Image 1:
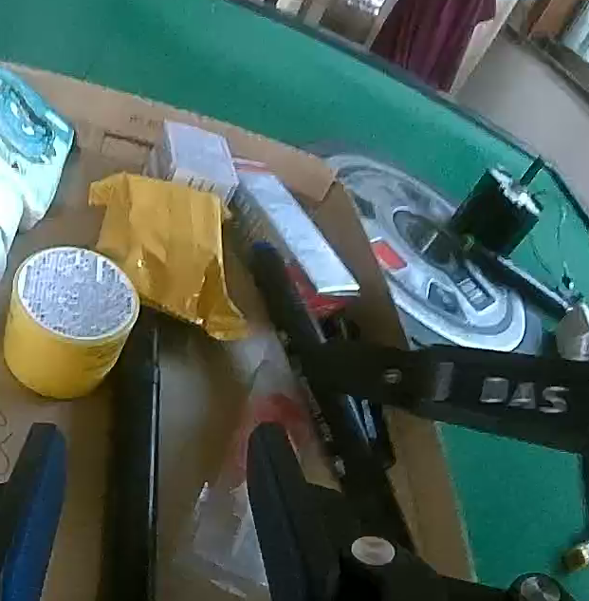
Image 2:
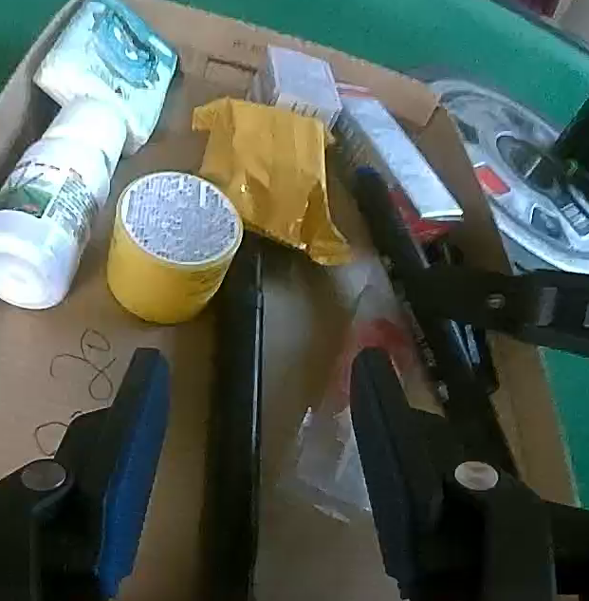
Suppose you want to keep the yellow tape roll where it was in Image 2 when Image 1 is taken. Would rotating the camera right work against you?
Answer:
yes
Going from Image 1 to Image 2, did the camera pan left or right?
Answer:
left
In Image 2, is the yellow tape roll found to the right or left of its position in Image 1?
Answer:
right
